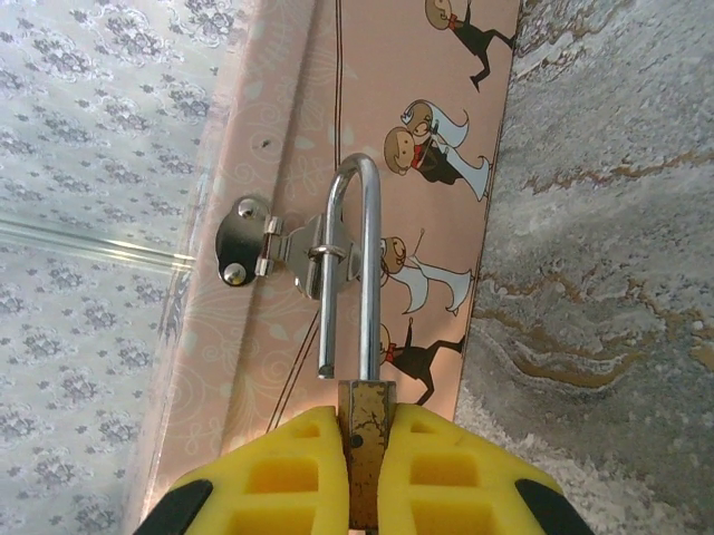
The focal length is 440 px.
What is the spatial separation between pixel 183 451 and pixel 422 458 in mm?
60

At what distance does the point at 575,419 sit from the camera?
0.10 meters

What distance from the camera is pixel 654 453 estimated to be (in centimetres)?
8.5

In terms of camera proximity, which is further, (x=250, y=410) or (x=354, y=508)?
(x=250, y=410)

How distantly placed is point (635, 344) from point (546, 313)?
25 millimetres

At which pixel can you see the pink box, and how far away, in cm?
(391, 134), 13.5 cm

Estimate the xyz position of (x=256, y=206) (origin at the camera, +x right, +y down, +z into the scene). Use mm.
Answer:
(-26, -15, 109)

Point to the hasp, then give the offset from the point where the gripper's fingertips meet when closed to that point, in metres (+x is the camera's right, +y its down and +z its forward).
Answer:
(254,240), offset (-0.026, -0.042, 0.014)

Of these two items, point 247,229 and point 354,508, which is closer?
point 354,508

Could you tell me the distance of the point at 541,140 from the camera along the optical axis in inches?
5.10

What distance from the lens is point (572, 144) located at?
0.12 metres

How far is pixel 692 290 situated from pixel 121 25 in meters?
0.50

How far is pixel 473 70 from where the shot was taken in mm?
148

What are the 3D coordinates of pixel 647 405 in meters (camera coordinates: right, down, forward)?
(0.059, 0.028, 0.087)

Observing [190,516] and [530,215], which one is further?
[530,215]

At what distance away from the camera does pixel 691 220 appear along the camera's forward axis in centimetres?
8.8

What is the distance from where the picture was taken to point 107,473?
2.078 ft

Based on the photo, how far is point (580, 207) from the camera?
11.2 centimetres

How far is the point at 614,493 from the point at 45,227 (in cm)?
85.2

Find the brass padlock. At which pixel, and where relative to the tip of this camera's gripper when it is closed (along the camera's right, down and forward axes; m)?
(366,437), offset (0.000, -0.005, -0.015)
